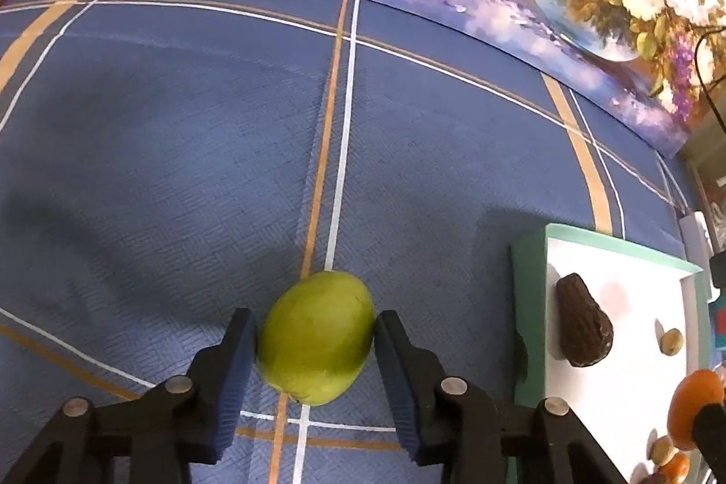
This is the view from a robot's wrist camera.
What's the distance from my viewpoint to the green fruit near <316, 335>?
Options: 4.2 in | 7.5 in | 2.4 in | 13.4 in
4.2 in
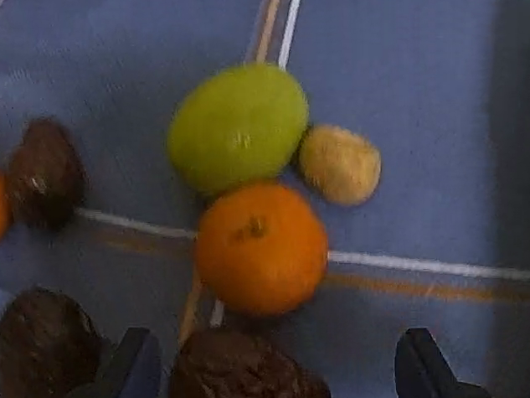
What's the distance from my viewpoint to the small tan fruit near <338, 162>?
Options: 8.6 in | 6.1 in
6.1 in
